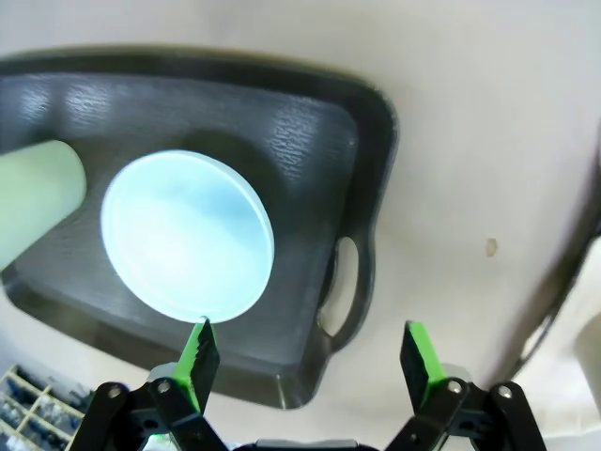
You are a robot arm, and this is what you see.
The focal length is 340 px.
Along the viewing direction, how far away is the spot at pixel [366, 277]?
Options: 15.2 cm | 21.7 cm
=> 21.7 cm
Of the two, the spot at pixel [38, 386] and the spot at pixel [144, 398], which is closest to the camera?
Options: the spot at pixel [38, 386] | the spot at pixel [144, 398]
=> the spot at pixel [144, 398]
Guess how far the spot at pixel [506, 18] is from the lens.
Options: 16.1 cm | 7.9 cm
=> 16.1 cm
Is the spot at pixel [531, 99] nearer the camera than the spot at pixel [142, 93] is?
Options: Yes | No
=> Yes
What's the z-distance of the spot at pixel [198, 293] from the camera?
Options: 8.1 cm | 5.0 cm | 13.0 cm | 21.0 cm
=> 21.0 cm
